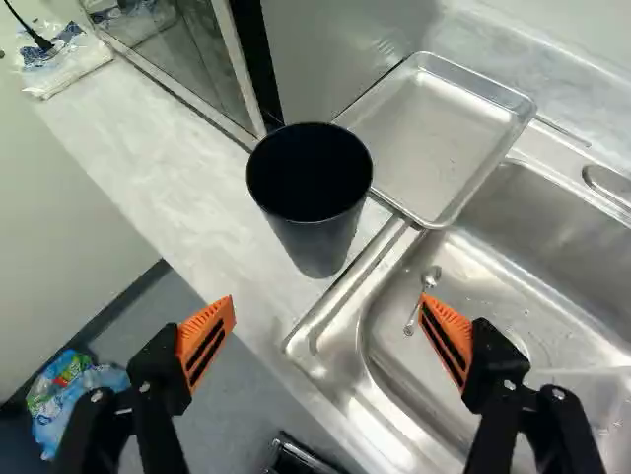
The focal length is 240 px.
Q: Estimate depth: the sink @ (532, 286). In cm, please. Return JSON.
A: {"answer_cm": 47.6}
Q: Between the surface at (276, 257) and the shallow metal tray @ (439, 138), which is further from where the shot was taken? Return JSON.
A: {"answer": "shallow metal tray @ (439, 138)"}
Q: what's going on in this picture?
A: a gripper with orange-tipped fingers is held over a counter and a metal sink, with a black cup, a shallow metal tray and a spoon in view.
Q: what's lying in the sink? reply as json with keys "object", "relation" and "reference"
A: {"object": "spoon", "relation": "in", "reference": "sink"}
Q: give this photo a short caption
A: orange gripper fingers reaching over a kitchen counter and sink.
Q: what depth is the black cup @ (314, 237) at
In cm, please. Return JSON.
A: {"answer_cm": 16.9}
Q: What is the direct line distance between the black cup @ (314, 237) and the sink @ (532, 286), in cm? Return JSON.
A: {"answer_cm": 53.9}
